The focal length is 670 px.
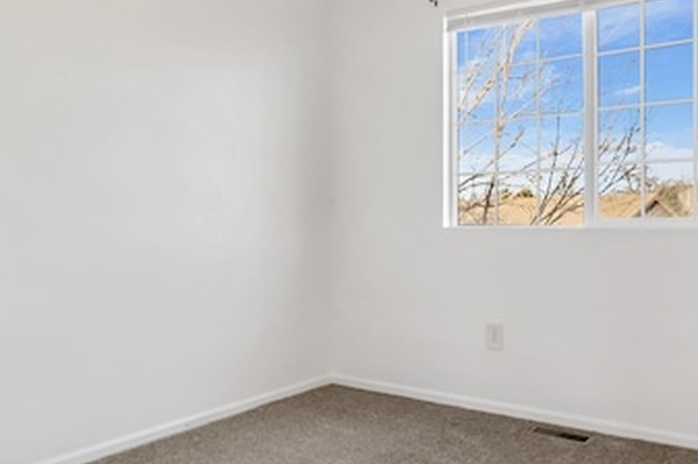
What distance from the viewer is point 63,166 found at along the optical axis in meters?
2.41

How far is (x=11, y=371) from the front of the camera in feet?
7.44

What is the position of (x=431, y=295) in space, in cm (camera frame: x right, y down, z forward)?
(41, 32, 341)

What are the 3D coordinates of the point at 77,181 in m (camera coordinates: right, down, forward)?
(-1.01, -0.19, 2.46)

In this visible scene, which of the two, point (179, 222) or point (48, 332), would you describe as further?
point (179, 222)

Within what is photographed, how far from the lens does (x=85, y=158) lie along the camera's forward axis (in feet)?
8.17

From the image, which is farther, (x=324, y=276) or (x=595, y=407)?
(x=324, y=276)

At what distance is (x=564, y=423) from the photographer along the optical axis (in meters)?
3.02

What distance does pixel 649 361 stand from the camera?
111 inches

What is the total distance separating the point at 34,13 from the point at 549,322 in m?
2.45

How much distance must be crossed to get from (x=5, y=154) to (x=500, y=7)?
7.45 ft

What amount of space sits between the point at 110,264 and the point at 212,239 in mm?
553

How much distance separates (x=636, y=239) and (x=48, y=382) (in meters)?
2.38

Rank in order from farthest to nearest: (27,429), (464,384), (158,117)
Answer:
(464,384), (158,117), (27,429)

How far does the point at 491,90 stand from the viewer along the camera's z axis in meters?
3.34

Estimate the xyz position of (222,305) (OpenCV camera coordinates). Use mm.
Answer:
(-588, 339, 3098)

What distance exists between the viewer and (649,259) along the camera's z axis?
282cm

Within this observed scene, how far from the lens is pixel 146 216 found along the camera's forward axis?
8.97ft

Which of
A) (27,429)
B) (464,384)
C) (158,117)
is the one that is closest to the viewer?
(27,429)

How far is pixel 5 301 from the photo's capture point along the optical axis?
224 cm

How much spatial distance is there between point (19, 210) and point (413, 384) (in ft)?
6.83

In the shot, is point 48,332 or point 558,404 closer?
point 48,332

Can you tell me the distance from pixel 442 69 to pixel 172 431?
213cm
